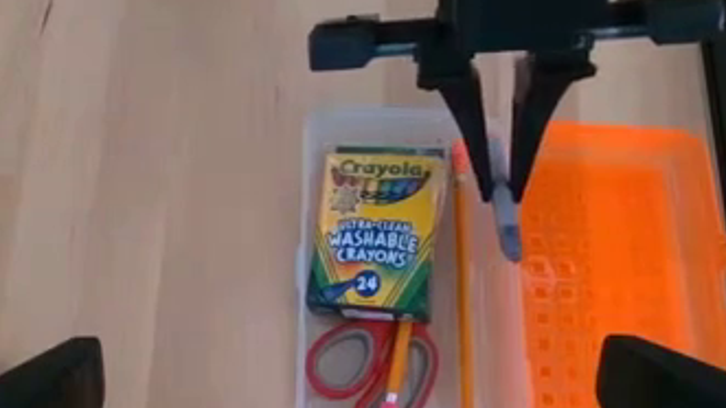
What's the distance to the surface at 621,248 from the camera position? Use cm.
50.2
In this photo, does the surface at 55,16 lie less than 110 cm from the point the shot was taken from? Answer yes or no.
Yes
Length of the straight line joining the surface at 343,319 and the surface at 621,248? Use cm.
19.8
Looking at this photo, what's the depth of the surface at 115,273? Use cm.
43.1
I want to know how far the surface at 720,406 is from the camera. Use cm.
8.6
